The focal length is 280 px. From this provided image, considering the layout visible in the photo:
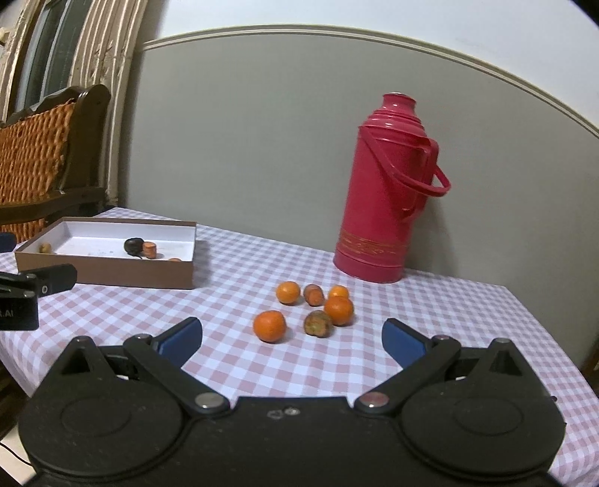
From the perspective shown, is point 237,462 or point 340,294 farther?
point 340,294

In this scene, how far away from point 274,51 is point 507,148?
2.073ft

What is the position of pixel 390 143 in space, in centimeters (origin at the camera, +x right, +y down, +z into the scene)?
(17.1, -19.4, 44.4)

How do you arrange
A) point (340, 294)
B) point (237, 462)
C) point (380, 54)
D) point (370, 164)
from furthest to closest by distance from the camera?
1. point (380, 54)
2. point (370, 164)
3. point (340, 294)
4. point (237, 462)

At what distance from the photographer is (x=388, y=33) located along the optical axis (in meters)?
0.493

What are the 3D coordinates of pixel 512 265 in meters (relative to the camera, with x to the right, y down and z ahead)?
(0.587, 0.032, 0.576)

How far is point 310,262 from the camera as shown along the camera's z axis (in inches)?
22.78

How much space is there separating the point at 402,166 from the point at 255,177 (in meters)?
0.370

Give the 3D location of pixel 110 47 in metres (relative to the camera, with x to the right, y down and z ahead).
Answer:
(-0.606, -0.685, 0.581)

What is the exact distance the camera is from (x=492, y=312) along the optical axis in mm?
450

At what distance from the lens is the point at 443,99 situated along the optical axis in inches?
20.25

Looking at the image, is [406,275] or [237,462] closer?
[237,462]

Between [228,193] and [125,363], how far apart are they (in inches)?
26.46

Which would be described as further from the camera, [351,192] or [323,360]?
[351,192]

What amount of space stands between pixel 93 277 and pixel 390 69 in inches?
28.79

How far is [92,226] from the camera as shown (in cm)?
49.3

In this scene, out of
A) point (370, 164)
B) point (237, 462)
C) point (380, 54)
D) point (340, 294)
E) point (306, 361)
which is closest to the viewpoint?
point (237, 462)

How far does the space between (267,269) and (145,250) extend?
230 millimetres

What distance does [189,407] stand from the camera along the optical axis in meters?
0.053

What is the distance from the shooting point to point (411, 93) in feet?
1.742

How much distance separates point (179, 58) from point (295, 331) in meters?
0.799

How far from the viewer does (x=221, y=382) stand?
0.245 meters

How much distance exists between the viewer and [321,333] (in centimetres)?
33.5
